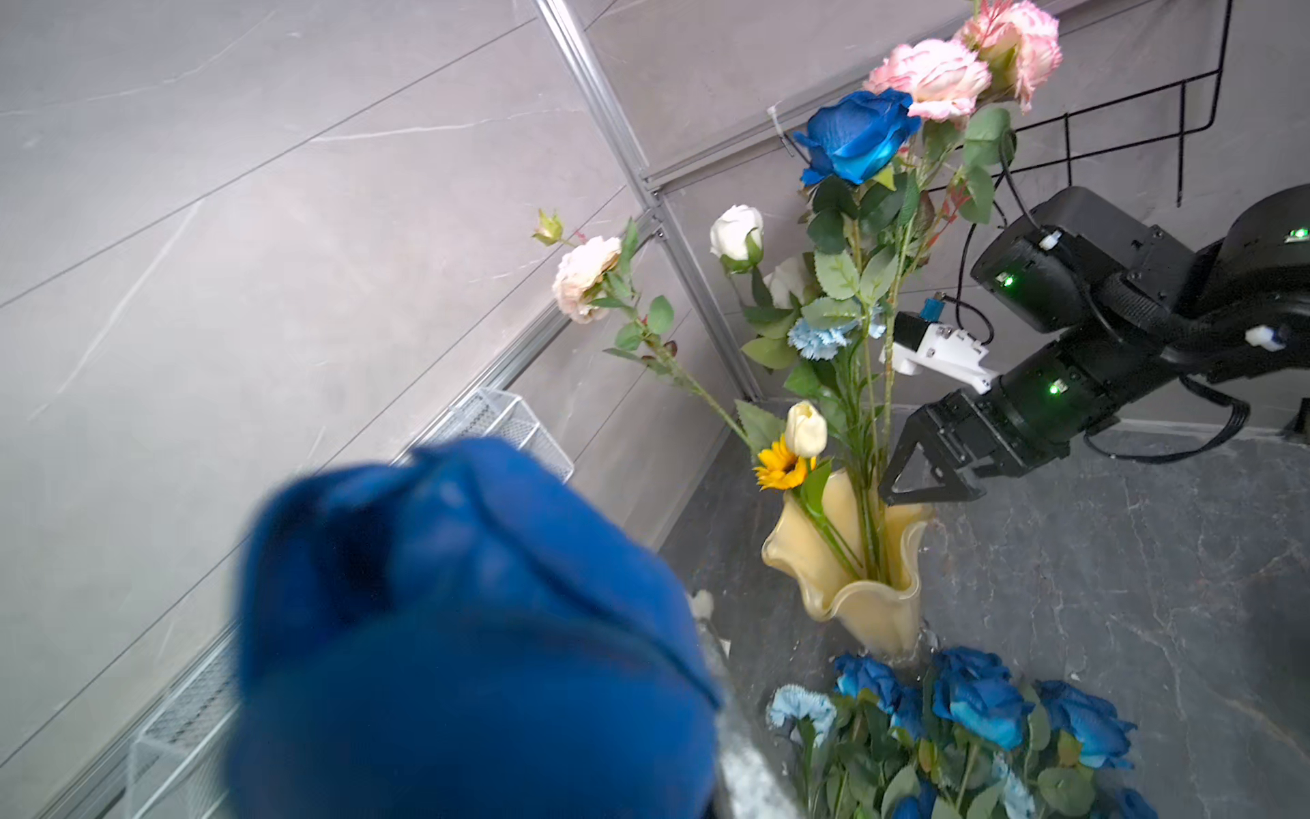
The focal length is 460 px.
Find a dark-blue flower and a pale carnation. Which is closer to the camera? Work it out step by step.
Dark-blue flower: pixel (857, 132), depth ≈ 28.1 cm
Pale carnation: pixel (589, 260), depth ≈ 47.2 cm
Compare the depths: 28.1 < 47.2
Closer: dark-blue flower
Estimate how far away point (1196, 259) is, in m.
0.251
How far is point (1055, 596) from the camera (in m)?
0.490
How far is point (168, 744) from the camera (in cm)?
43.1
